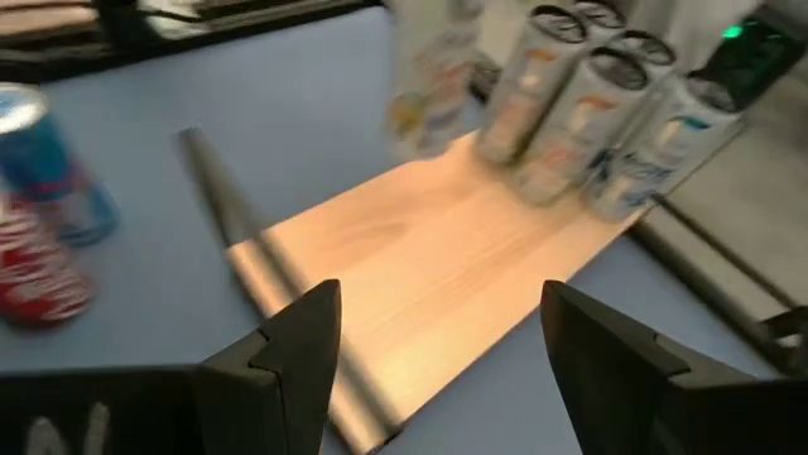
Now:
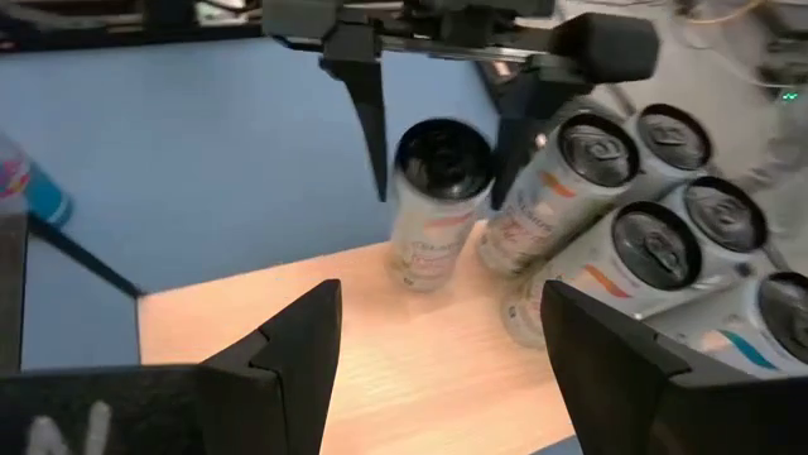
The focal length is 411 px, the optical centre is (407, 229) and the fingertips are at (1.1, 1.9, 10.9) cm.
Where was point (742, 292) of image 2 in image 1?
[677, 88]
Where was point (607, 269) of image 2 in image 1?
[596, 91]
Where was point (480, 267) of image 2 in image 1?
[483, 162]
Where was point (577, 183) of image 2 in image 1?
[555, 45]
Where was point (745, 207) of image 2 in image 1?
[658, 44]
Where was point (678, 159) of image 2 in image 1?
[607, 23]
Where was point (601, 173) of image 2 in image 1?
[568, 35]
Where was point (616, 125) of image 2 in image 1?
[562, 10]
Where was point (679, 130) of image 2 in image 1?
[598, 8]
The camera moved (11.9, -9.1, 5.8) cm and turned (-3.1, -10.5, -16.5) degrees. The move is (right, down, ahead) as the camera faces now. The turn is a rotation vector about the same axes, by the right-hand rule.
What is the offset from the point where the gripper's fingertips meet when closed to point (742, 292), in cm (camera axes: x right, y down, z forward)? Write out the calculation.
Match in image 1: (677, 88)
Lens distortion: small
With the camera's turn undone = (677, 88) rotated by (3.1, 10.5, 16.5) degrees = (847, 148)
Shift in y = 148 - 292 = -144 px
Pixels from centre = 148 - 229 = -81 px
Depth = (focal length * move down - pixels from centre * move ahead) / shift = (411 * (-9.1) - (-81) * 5.8) / (-144) = (-3740.1 - (-469.8)) / (-144) = -3270.3 / (-144) = 22.7 cm
Right of the camera ≈ 18.8 cm
Down from the camera ≈ 3.5 cm
Offset = (right, down, depth) - fingertips = (18.8, 3.5, 22.7) - (1.1, 1.9, 10.9) = (17.7, 1.6, 11.8) cm
Between the fingers? no
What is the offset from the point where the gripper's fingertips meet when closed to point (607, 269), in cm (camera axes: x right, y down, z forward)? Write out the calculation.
Match in image 1: (596, 91)
Lens distortion: small
With the camera's turn undone = (596, 91) rotated by (3.1, 10.5, 16.5) degrees = (742, 128)
Shift in y = 128 - 269 = -141 px
Pixels from centre = 128 - 229 = -101 px
Depth = (focal length * move down - pixels from centre * move ahead) / shift = (411 * (-9.1) - (-101) * 5.8) / (-141) = (-3740.1 - (-585.8)) / (-141) = -3154.3 / (-141) = 22.4 cm
Right of the camera = (x - centre x) * depth / focal length = (607 - 407) * 22.4 / 411 = 10.9 cm
Down from the camera = (y - centre y) * depth / focal length = (269 - 229) * 22.4 / 411 = 2.2 cm
Offset = (right, down, depth) - fingertips = (10.9, 2.2, 22.4) - (1.1, 1.9, 10.9) = (9.8, 0.3, 11.5) cm
Between the fingers? no
